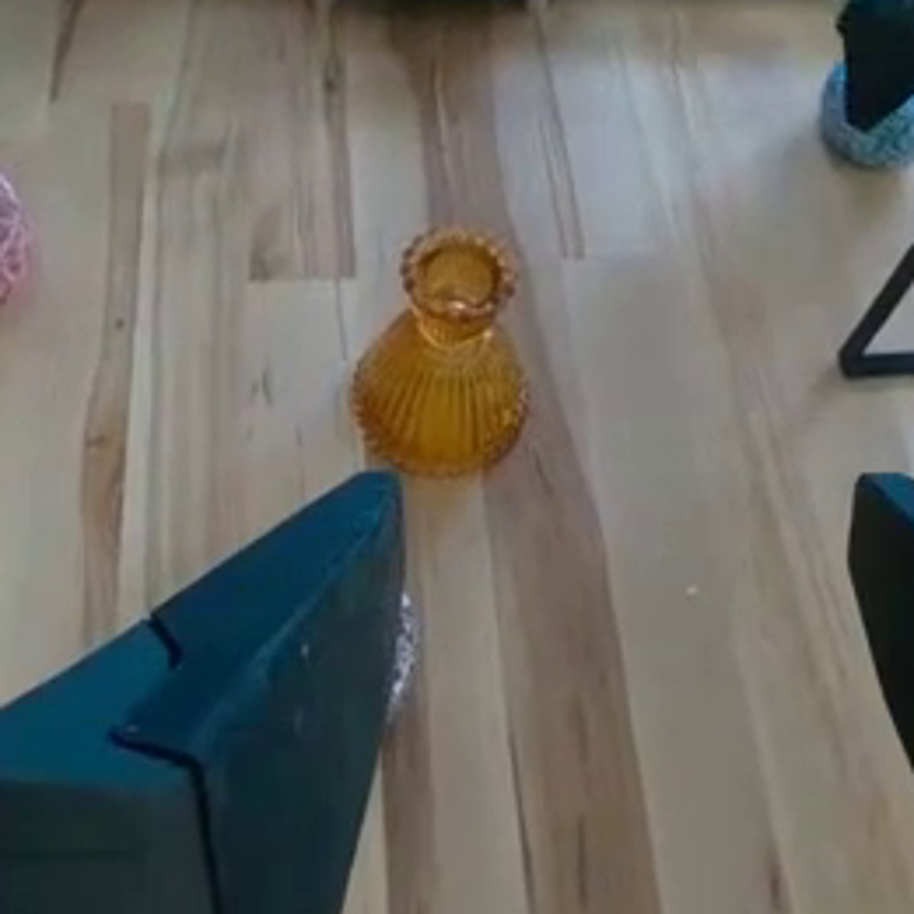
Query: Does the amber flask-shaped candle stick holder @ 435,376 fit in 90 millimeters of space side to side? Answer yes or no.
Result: yes
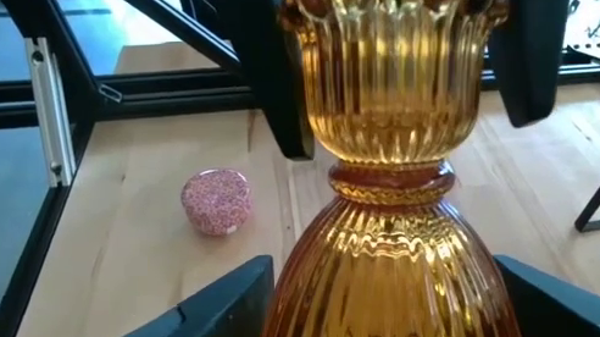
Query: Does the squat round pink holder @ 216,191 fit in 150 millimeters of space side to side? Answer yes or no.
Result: yes
